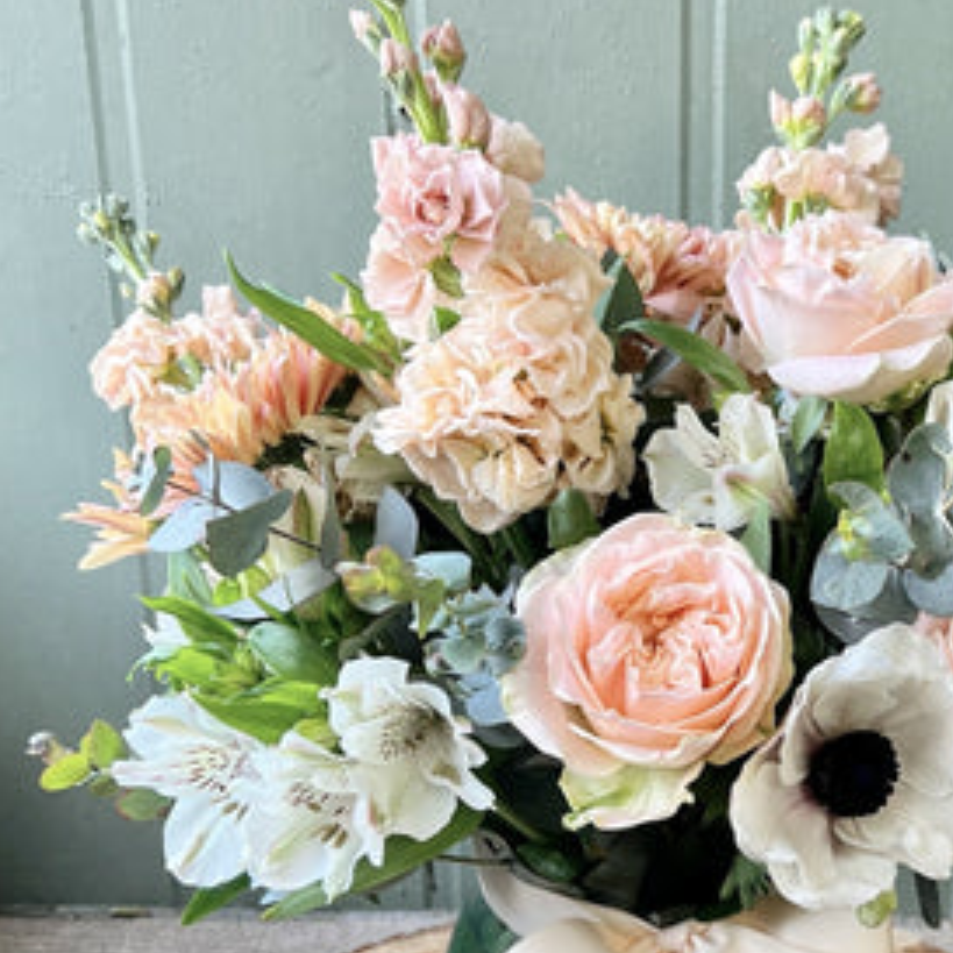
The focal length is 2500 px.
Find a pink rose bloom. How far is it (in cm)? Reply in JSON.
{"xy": [647, 665], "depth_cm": 68.9}
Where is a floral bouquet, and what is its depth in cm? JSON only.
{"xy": [699, 626], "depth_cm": 68.9}
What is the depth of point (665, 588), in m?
0.690
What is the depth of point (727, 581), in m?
0.689
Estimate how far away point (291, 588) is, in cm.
74.1
